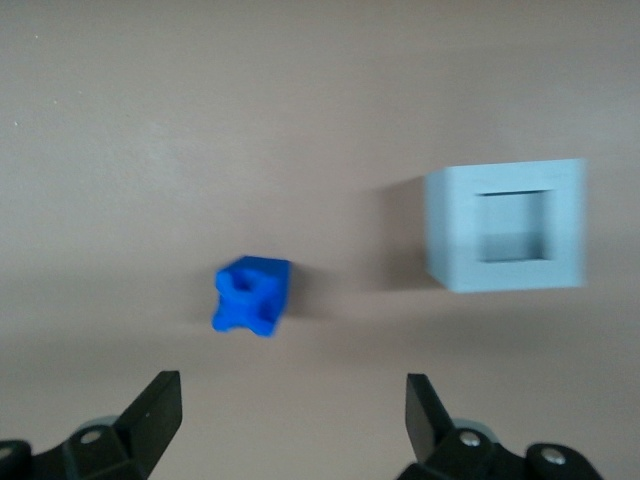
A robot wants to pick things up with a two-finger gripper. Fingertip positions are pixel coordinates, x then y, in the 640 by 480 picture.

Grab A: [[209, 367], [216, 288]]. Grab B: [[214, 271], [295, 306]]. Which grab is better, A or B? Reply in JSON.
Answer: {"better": "B", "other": "finger_hits_object"}

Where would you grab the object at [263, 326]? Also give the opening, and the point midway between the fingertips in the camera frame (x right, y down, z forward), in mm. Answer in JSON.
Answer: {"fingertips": [[208, 293], [299, 299]], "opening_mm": 70, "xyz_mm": [-54, 42, 294]}

